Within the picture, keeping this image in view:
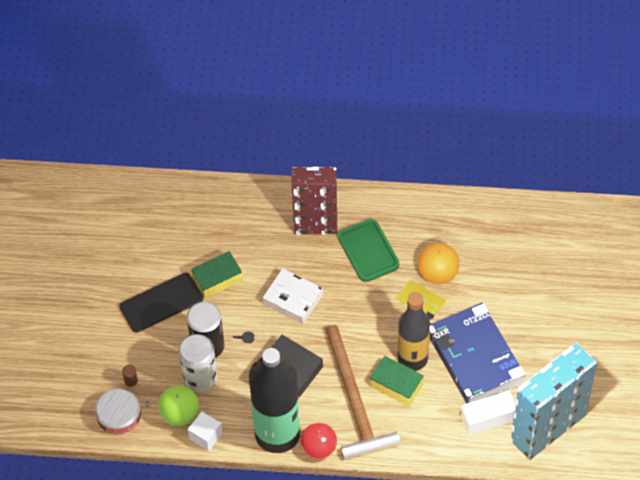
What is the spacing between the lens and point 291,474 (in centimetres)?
480.0

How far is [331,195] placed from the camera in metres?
4.003

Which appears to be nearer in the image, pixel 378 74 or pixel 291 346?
pixel 291 346

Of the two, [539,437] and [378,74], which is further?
[378,74]

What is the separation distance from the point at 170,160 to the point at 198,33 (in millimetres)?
411

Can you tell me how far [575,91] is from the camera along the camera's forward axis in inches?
210.85

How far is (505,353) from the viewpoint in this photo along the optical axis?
3.941m

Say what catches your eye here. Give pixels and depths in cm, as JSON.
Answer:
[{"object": "book", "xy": [475, 354], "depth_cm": 394.1}, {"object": "card", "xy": [430, 298], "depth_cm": 404.6}]

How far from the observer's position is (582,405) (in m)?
3.843

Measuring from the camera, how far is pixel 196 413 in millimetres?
3886

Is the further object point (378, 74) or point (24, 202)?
point (378, 74)

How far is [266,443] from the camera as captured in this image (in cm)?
385.0

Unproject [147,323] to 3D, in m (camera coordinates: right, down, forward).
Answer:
(-0.339, 0.164, 4.021)

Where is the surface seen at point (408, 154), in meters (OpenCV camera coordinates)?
(0.227, -0.220, 5.263)

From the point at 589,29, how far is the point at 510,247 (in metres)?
1.510

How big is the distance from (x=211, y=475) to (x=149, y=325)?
87.6 centimetres

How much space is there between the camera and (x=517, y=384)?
394.3 cm

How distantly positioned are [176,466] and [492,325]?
1.139m
